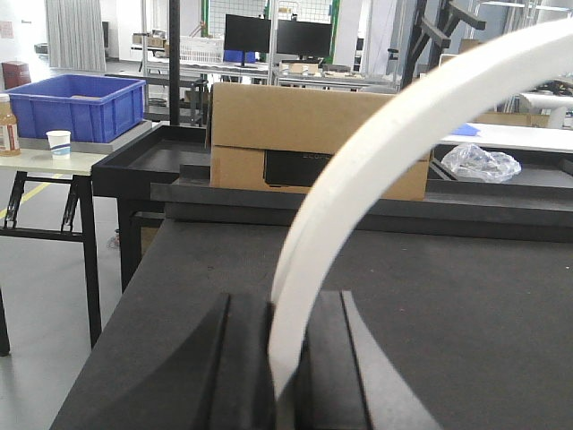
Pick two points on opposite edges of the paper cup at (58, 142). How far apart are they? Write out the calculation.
Real size ~ 8.6 cm
Opposite edges: (58, 130), (58, 159)
Size in pixels = 159 - 130 = 29 px
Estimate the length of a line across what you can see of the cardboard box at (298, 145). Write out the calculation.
Real size ~ 21.2 cm
Opposite edges: (295, 192), (302, 88)
Size in pixels = sqrt((302 - 295)**2 + (192 - 88)**2) = 104 px
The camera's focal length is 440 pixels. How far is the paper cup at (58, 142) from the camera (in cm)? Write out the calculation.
Distance = focal length * real size / size in pixels = 440 * 8.6 / 29 = 130.5 cm
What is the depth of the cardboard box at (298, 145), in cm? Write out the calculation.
Distance = focal length * real size / size in pixels = 440 * 21.2 / 104 = 89.7 cm
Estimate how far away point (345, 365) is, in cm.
7.9
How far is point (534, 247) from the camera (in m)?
0.927
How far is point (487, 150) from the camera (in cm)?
197.3
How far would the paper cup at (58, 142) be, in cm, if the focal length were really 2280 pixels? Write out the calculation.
Distance = focal length * real size / size in pixels = 2280 * 8.6 / 29 = 676.1 cm
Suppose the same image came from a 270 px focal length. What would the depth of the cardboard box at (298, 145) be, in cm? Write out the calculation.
Distance = focal length * real size / size in pixels = 270 * 21.2 / 104 = 55.0 cm
